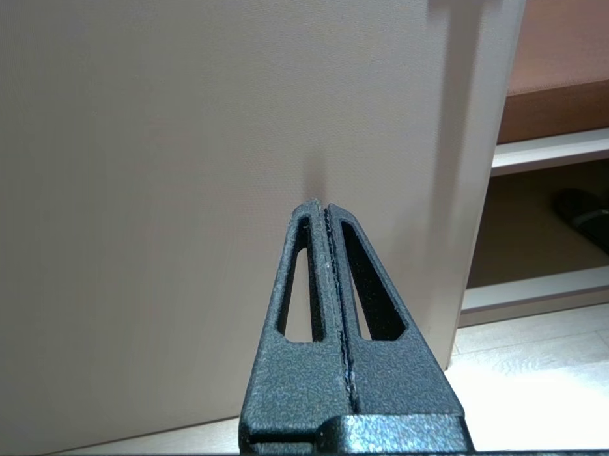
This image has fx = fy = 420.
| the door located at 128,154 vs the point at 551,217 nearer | The door located at 128,154 |
